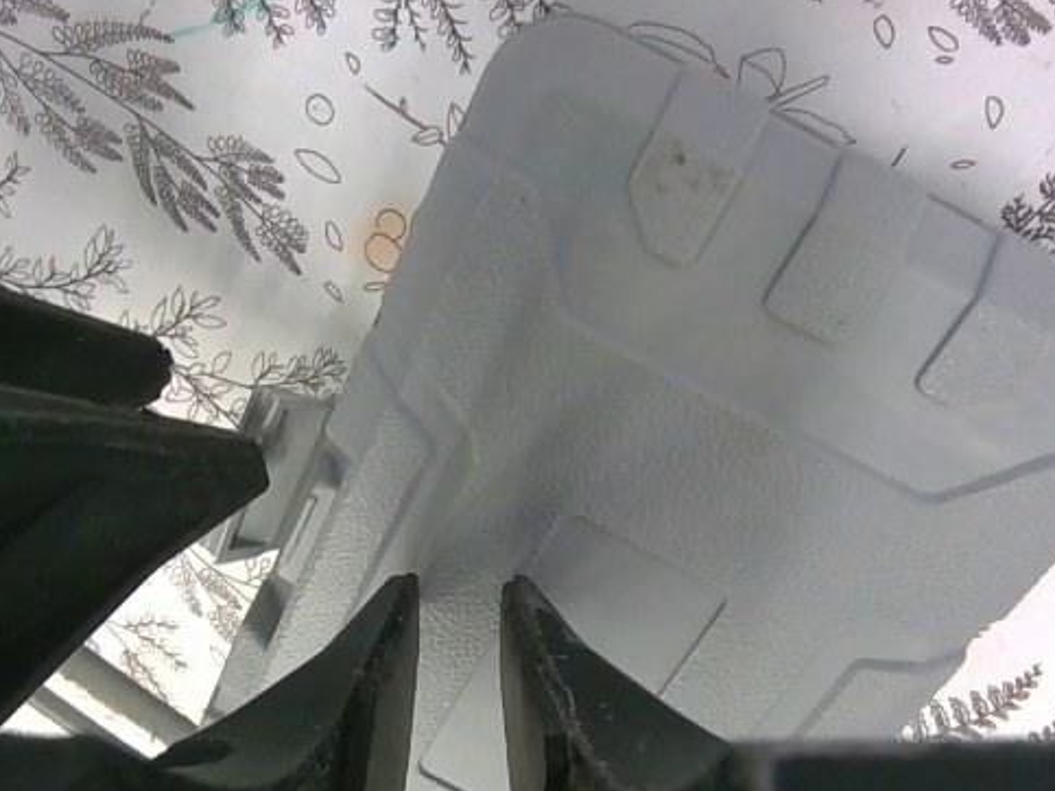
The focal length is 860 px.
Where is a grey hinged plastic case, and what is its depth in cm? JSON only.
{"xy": [695, 372], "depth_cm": 13.0}
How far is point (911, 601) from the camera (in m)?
0.138
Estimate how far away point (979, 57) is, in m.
0.152
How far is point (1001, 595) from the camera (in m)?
0.136
